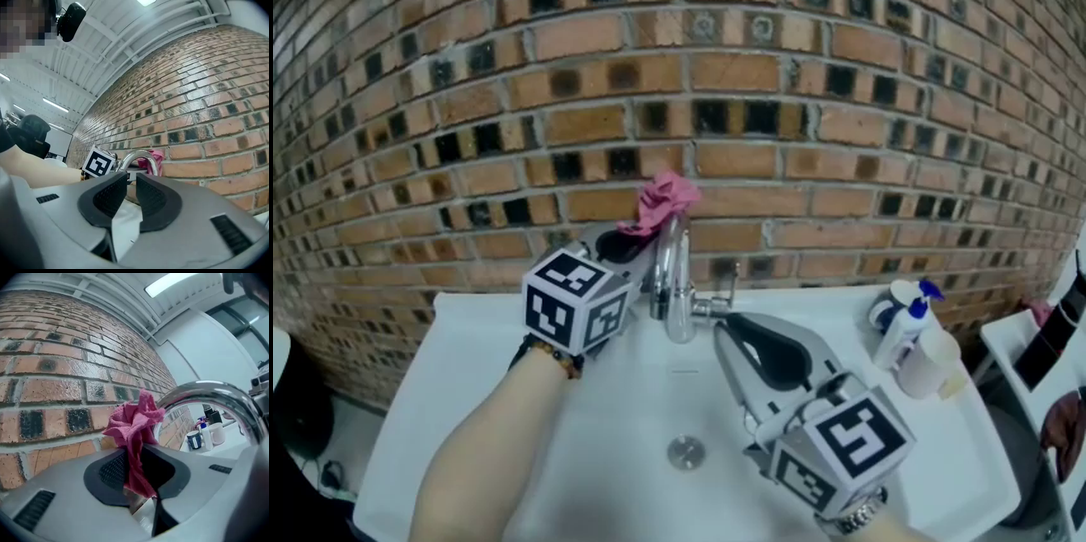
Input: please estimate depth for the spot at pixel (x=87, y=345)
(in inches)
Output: 7.7 inches
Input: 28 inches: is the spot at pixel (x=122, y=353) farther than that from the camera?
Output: Nope
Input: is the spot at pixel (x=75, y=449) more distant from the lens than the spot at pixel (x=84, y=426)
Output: Nope
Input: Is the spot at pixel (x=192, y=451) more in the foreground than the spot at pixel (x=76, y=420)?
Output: Nope
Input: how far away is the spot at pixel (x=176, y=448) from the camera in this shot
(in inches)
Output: 13.2 inches
